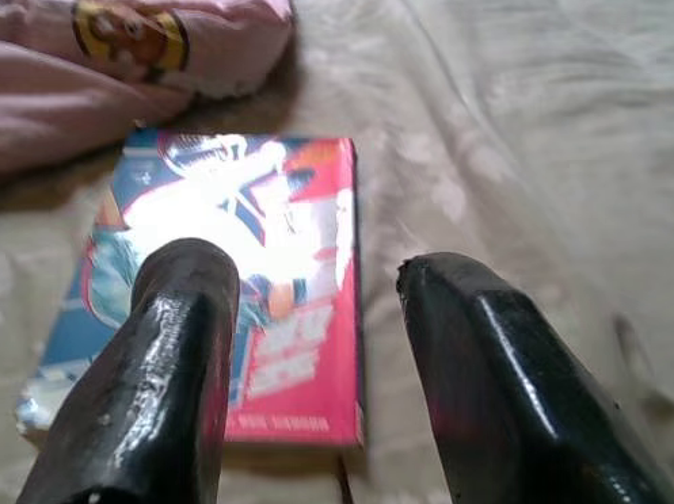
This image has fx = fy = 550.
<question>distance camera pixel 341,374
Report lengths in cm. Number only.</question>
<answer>24.8</answer>
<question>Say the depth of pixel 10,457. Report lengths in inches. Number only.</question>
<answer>8.9</answer>
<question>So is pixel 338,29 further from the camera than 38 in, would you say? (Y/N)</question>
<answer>N</answer>
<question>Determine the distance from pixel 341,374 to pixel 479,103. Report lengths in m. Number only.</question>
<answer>0.245</answer>
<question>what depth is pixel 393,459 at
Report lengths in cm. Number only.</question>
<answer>22.9</answer>
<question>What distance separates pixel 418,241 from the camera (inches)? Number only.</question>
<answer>12.1</answer>
